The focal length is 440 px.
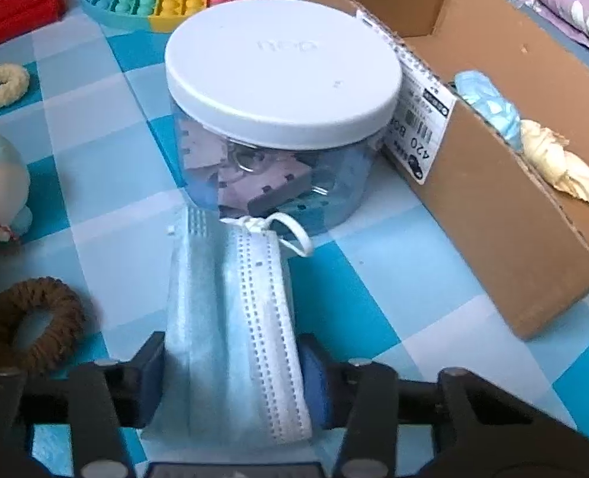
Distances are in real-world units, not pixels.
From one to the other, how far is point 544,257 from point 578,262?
0.050ft

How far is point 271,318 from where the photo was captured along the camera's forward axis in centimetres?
13.5

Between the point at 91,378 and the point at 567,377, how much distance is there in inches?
8.03

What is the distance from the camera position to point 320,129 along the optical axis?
0.489ft

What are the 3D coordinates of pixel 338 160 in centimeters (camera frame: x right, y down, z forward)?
(1.7, -3.0, 16.8)

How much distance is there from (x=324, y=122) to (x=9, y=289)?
0.465 ft

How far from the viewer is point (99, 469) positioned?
5.7 centimetres

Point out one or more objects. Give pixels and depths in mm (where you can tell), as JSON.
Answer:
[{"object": "white lid", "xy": [281, 78], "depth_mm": 158}, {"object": "brown fuzzy hair ring", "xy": [32, 317]}]

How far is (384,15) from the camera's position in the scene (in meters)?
0.284

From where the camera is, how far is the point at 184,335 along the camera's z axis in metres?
0.129

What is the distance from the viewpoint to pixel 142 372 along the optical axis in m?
0.101

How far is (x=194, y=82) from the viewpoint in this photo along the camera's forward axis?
15.1 cm

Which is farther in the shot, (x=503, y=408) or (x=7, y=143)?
(x=7, y=143)

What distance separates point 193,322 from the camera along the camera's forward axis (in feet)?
0.428

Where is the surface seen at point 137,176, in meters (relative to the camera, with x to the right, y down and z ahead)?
(-0.079, -0.032, 0.213)

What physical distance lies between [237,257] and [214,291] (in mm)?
14

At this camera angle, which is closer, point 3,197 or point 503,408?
point 503,408

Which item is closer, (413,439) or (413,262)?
(413,439)
